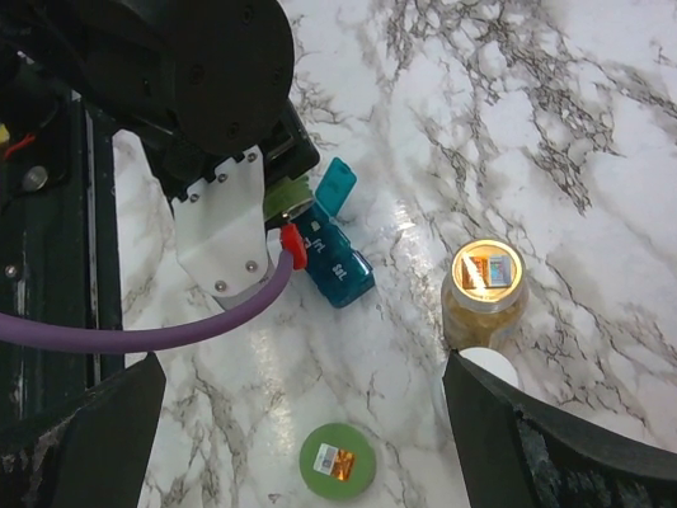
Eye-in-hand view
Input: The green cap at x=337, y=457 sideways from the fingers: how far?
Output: Right by 16mm
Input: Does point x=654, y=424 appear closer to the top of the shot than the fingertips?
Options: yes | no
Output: no
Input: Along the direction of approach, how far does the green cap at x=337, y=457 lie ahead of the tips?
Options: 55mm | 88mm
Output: 55mm
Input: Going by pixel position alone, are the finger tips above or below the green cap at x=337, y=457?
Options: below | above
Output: above
